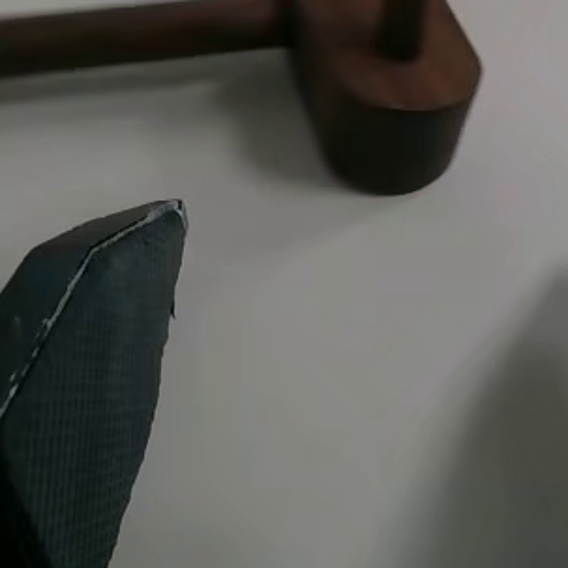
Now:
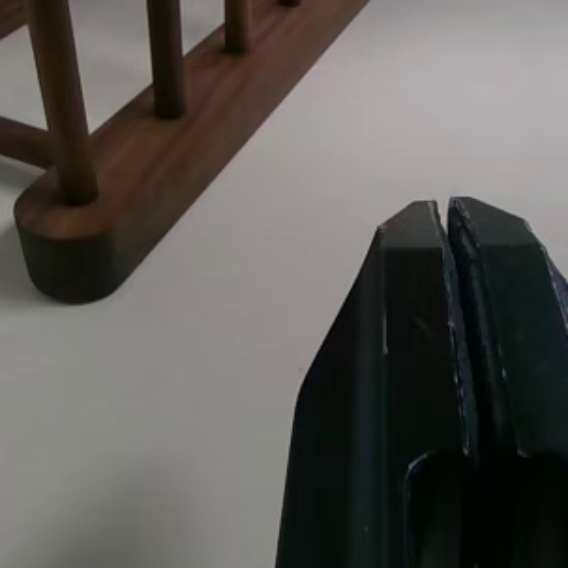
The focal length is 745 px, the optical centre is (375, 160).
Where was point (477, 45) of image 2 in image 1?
out of view
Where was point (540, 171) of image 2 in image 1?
out of view
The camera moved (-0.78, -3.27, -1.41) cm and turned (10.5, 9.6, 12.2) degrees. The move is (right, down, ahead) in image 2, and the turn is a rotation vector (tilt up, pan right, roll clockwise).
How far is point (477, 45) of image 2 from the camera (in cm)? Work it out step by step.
Match in image 1: out of view, so can't triangulate
Estimated depth ≈ 27.4 cm
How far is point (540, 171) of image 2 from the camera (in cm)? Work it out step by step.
Match in image 1: out of view, so can't triangulate
Estimated depth ≈ 21.7 cm
